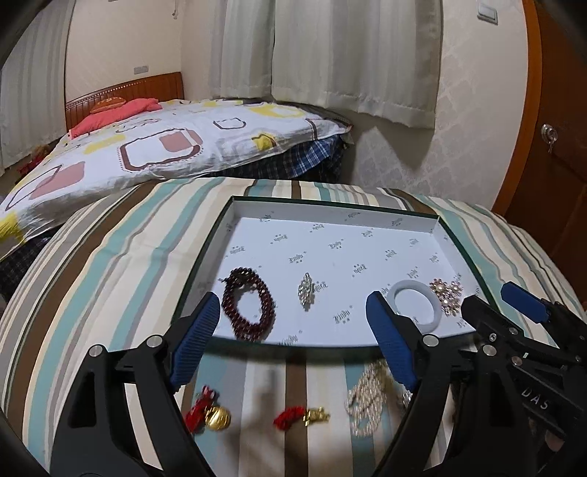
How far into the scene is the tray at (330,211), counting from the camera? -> 0.320 m.
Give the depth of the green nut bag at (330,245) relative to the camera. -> Green nut bag not found.
